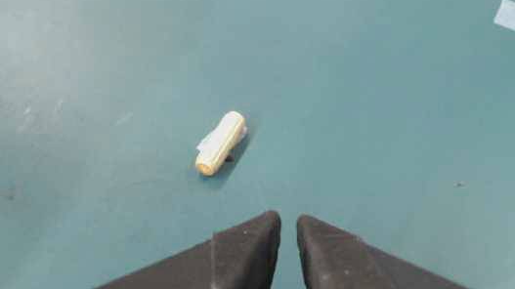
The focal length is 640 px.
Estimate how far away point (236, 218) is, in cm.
22.0
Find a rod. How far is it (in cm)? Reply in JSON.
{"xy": [219, 142], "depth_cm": 22.7}
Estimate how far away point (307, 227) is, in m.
0.137
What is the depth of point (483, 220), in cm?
23.1
